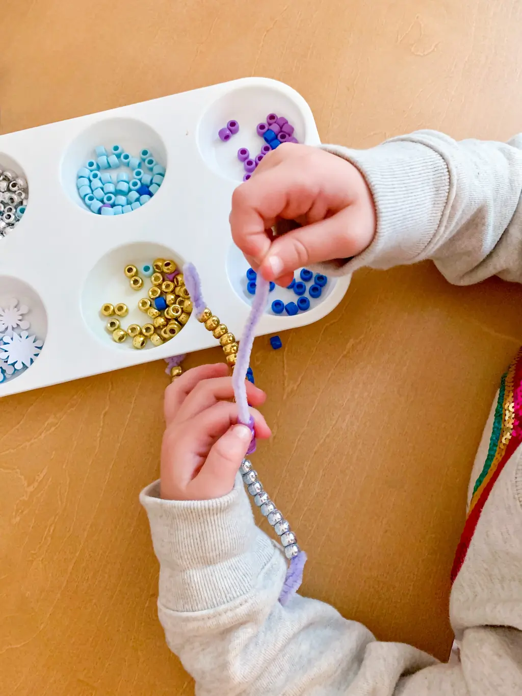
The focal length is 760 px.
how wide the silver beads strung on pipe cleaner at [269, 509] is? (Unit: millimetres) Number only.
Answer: 8
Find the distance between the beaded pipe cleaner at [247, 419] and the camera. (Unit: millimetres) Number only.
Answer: 375
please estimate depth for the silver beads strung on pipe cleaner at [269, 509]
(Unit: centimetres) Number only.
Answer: 38.9
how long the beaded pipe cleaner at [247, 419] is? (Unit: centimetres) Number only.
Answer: 17.9
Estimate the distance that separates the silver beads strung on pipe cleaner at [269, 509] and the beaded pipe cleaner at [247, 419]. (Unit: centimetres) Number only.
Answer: 5.1
